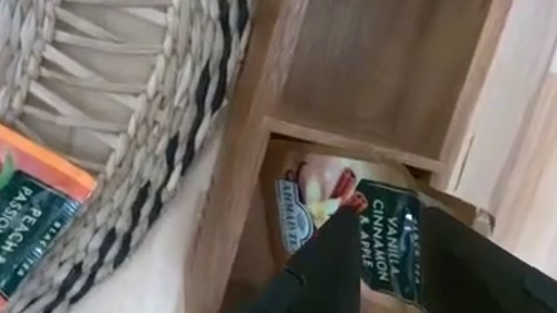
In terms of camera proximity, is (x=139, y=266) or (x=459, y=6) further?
(x=139, y=266)

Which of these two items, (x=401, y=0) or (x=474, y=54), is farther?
(x=401, y=0)

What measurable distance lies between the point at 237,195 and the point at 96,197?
0.209 feet

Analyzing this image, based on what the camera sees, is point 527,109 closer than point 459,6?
No

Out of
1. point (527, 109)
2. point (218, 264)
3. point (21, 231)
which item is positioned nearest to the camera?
point (218, 264)

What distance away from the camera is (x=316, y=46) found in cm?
19.5

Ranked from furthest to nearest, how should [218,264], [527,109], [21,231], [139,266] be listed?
1. [527,109]
2. [139,266]
3. [21,231]
4. [218,264]

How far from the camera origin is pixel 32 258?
0.19 metres

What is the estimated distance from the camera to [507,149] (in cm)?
23.5

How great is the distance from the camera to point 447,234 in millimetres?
86

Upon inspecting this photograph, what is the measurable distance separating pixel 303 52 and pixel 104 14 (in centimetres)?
7.3

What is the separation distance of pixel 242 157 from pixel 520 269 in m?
0.11

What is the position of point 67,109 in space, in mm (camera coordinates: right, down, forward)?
(-75, -17, 185)

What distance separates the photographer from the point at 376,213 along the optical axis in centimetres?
16.7

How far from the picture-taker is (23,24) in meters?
0.17

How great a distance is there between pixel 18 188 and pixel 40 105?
31mm

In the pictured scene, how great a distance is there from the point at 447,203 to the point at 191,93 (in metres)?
0.10

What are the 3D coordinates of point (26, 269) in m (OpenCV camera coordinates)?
(-0.092, 0.041, 0.193)

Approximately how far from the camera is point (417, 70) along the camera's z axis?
0.648ft

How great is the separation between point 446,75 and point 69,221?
0.15m

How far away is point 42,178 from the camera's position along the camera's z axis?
0.19 meters

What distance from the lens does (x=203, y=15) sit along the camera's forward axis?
0.18 m

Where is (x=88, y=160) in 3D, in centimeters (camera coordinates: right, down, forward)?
(-7.0, 0.1, 19.1)
